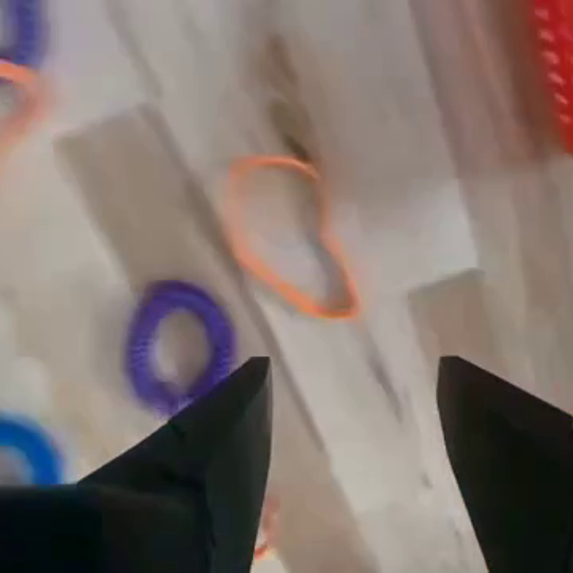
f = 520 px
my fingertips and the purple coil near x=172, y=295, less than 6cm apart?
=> no
